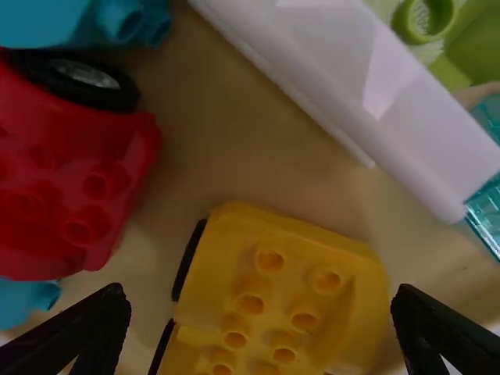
(1) Going straight to the black wheel at pixel (108, 94) from the round stud at pixel (424, 19), does the wrist move toward the image's left or right side?
Solution: Left.
(2) Someone behind the camera is looking at the black wheel at pixel (108, 94). Which way should they turn their head to see the round stud at pixel (424, 19), right or left?
Solution: Right.
